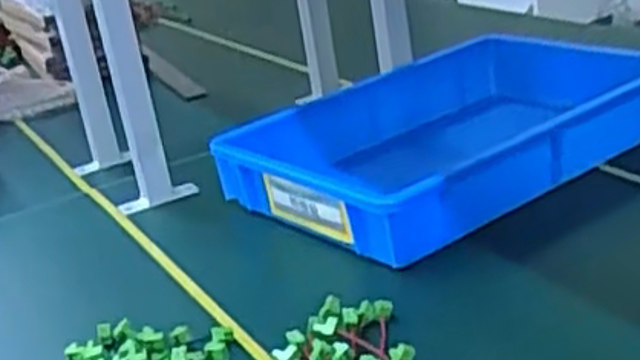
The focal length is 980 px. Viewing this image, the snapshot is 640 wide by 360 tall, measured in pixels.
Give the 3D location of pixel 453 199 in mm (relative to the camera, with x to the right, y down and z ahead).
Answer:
(115, 17, 846)

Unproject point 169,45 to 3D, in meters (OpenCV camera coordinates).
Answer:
(-0.259, -0.232, 1.689)

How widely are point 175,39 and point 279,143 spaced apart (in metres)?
0.749

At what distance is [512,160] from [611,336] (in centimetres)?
22.7

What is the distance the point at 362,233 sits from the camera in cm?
83.1

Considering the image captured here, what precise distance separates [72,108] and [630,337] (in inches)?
34.34

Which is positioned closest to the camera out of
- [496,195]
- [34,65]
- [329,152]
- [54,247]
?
[496,195]

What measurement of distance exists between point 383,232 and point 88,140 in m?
0.610

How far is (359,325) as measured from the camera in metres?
0.749

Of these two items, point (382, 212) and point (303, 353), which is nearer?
point (303, 353)

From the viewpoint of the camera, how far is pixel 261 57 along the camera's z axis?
1.521m

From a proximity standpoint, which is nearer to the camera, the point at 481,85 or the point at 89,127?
the point at 481,85

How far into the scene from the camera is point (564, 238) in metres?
0.848

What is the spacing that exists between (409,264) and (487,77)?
1.257 ft

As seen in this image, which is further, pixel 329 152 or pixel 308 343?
pixel 329 152

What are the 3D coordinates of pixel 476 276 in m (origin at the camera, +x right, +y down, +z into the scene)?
(0.134, 0.082, 0.838)

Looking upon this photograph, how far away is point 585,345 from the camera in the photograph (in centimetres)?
70.2

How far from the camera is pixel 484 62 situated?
1138mm

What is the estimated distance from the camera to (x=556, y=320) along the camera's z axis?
740mm

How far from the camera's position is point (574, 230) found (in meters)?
0.855

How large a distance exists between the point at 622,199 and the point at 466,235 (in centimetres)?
14.6

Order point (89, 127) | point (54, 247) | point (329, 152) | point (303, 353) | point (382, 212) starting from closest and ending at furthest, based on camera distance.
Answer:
point (303, 353)
point (382, 212)
point (54, 247)
point (329, 152)
point (89, 127)

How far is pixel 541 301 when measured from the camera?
77.0cm
